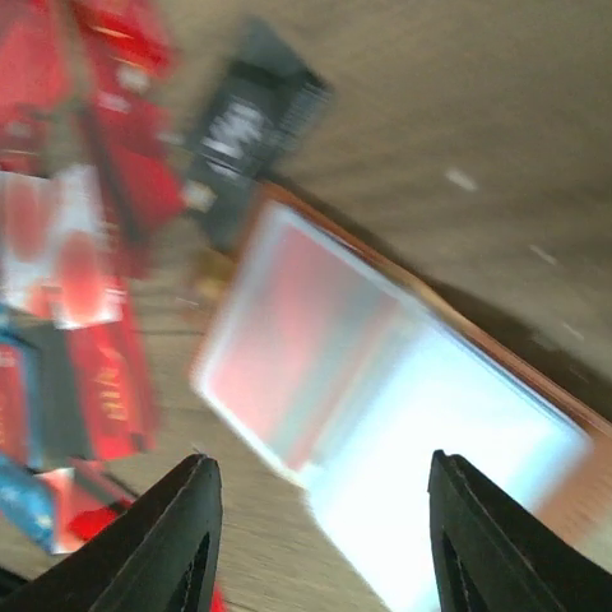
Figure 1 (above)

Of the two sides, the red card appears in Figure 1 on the left.
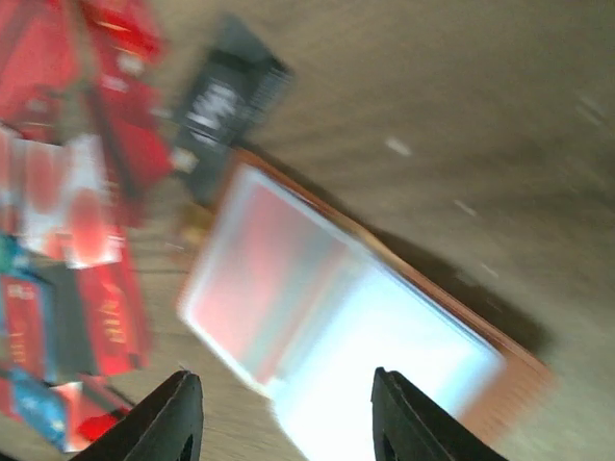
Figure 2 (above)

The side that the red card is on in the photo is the left.
